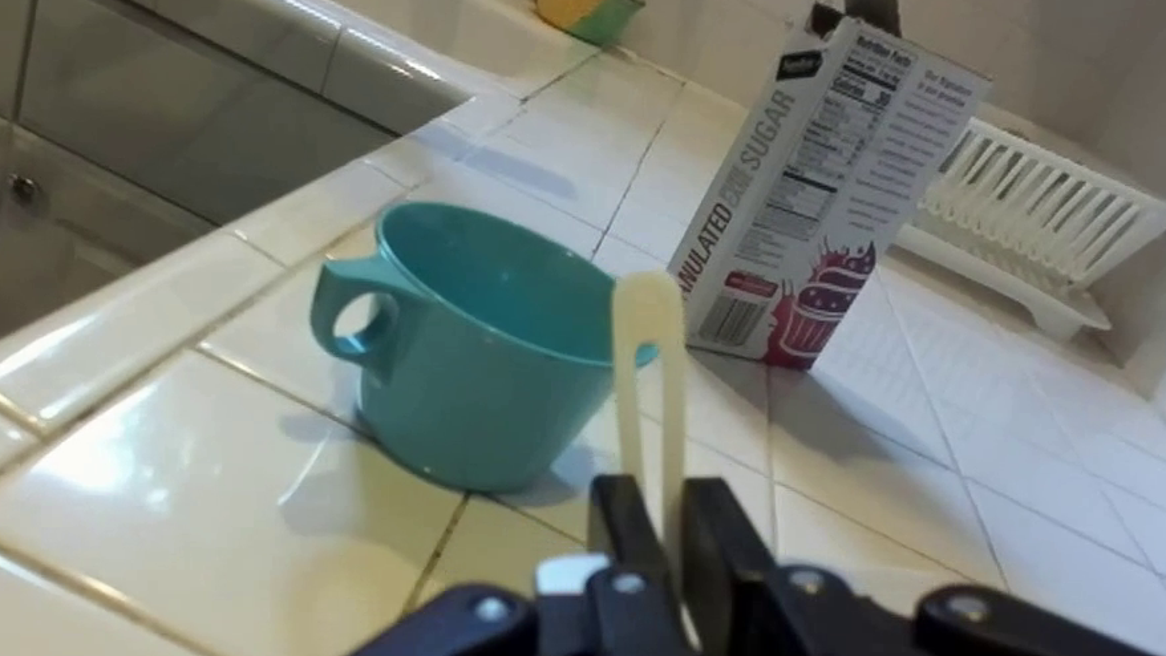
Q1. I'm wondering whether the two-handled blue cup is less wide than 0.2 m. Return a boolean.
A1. true

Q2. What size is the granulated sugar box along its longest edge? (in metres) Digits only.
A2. 0.16

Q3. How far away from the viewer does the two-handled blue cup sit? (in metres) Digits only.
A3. 0.27

